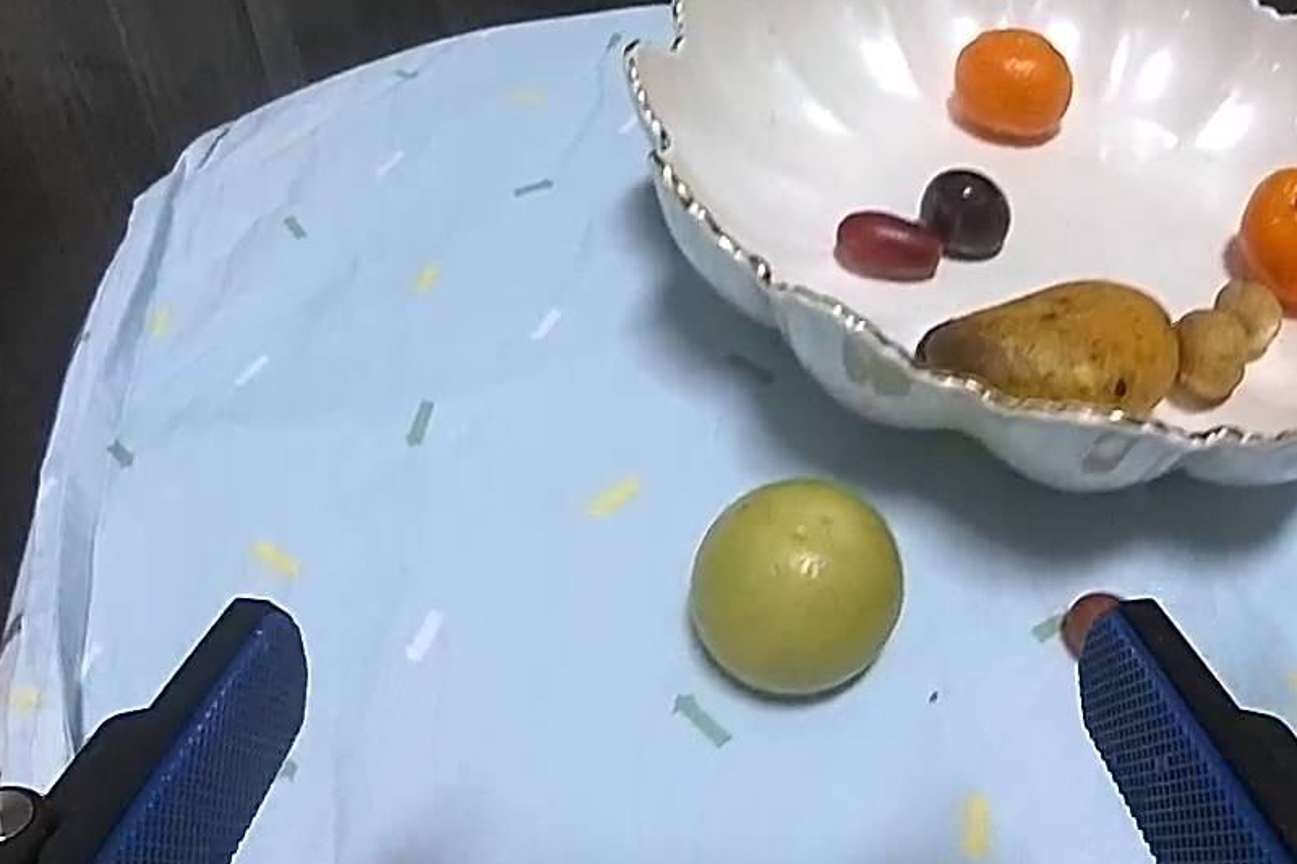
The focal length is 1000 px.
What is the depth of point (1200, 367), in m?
0.25
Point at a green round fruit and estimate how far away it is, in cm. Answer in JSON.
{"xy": [798, 571], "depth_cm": 19.6}
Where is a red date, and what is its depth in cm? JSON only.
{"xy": [887, 248], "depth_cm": 29.9}
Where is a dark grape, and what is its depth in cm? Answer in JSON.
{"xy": [968, 213], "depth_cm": 30.1}
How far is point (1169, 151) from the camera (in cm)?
35.3
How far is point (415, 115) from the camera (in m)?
0.40
